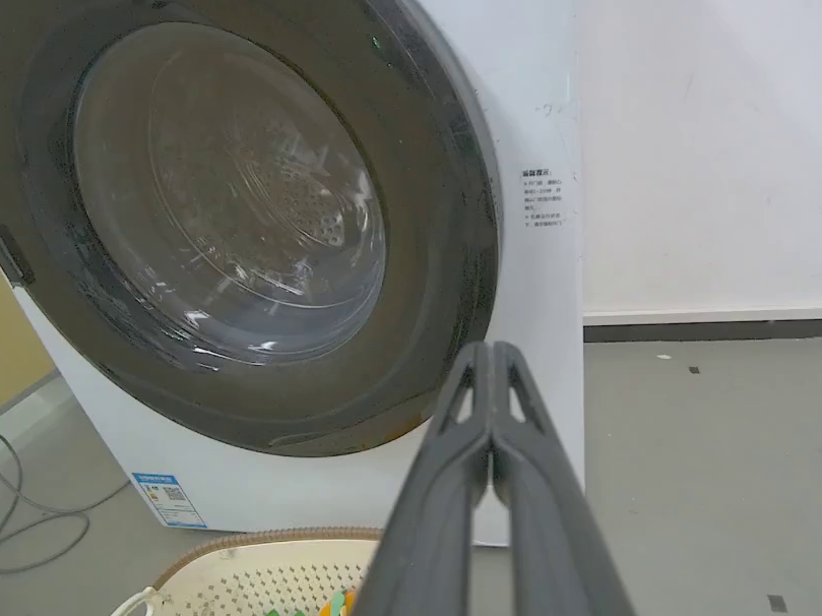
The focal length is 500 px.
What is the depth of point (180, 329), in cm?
52.3
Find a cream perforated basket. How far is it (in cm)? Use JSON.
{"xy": [264, 570], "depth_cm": 55.1}
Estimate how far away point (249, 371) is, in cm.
51.1
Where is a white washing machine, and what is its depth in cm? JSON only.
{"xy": [255, 148], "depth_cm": 45.2}
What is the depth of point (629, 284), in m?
0.97
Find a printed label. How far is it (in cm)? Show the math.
Location: (545, 209)
Edges: (542, 167), (543, 226)
Apparent span = √((543 − 542)² + (226 − 167)²) = 59 px
Actual span ≈ 4.5 cm
Distance = focal length × actual span ÷ apparent span = 500 × 4.5 ÷ 59 = 38.1 cm
